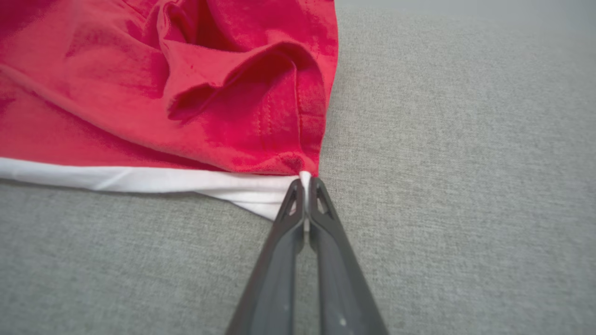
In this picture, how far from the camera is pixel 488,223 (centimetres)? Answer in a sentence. From where the picture was taken, pixel 488,223 is about 10.9 cm away.
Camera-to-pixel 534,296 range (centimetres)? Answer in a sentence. Seen from the camera, pixel 534,296 lies at a depth of 9.1 cm.
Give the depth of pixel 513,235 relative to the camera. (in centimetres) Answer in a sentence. In this image, the depth of pixel 513,235 is roughly 10.6 cm.
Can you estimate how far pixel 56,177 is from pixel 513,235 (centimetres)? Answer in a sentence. The direct distance between pixel 513,235 and pixel 56,177 works out to 23.1 cm.
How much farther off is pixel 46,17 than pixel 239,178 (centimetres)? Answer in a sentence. Along the optical axis, pixel 46,17 lies beyond pixel 239,178 by 4.4 cm.
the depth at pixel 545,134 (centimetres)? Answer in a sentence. Relative to the camera, pixel 545,134 sits at a depth of 14.2 cm.
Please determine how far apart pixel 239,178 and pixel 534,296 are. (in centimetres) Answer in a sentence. The segment joining pixel 239,178 and pixel 534,296 has a length of 13.9 cm.
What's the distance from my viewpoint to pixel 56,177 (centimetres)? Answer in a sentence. The scene depth at pixel 56,177 is 11.6 cm.
